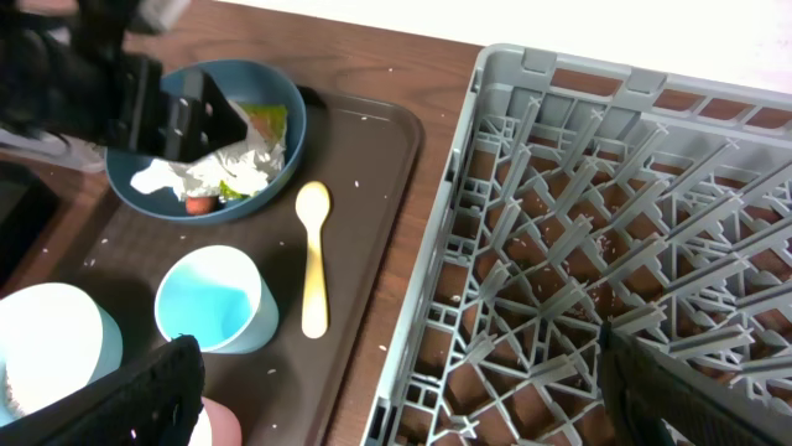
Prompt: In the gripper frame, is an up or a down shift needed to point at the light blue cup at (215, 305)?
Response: In the end effector's frame, pointing straight at the light blue cup at (215, 305) requires the gripper to move down.

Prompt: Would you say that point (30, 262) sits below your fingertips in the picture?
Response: No.

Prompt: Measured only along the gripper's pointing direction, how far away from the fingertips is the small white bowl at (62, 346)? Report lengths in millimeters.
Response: That'd be 198 millimeters.

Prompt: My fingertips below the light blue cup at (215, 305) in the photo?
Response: Yes.

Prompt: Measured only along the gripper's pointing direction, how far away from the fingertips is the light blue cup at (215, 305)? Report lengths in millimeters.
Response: That'd be 196 millimeters.

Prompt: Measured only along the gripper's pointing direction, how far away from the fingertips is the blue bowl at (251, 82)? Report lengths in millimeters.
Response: That'd be 400 millimeters.

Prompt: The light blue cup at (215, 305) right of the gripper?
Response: No.

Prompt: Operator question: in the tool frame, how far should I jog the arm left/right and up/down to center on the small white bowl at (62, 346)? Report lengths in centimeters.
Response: The sideways and vertical offset from the gripper's axis to the small white bowl at (62, 346) is 29.1 centimeters to the left and 17.4 centimeters down.

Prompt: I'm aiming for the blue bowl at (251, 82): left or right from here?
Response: Left.

